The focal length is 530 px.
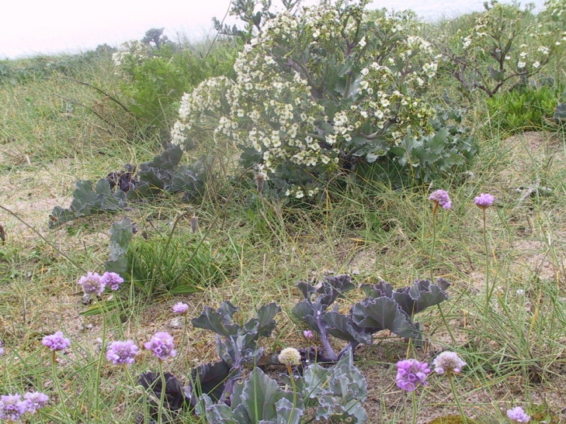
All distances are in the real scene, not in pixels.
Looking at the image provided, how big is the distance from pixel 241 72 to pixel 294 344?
5.14 ft

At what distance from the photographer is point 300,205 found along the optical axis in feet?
10.1

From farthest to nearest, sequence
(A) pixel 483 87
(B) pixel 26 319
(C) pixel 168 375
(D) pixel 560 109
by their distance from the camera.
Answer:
1. (A) pixel 483 87
2. (D) pixel 560 109
3. (B) pixel 26 319
4. (C) pixel 168 375

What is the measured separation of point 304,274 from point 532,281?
96 cm

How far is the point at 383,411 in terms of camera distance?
5.43 feet

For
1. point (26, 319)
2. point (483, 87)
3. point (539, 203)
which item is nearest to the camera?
point (26, 319)

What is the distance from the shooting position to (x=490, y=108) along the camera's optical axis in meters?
4.07

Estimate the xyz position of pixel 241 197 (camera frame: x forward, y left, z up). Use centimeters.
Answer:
(324, 26, 9)

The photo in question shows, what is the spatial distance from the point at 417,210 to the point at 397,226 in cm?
18

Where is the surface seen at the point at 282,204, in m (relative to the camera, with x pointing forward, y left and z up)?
(2.92, 0.00, 0.04)

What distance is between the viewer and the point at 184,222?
123 inches

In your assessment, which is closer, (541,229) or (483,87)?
(541,229)

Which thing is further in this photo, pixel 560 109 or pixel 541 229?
pixel 560 109

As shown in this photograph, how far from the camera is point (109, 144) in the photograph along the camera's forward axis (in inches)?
177

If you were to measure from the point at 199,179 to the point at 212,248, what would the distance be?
2.24 feet

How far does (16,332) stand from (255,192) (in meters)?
1.43

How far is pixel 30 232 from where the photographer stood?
3165 millimetres

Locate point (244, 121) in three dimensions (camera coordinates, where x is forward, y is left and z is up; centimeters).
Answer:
(290, 21, 50)

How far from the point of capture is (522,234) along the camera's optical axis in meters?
2.67

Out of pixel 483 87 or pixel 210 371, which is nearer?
pixel 210 371

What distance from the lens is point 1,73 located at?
7.63 metres

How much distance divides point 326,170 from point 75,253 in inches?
55.9

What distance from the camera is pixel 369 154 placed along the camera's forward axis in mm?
3025
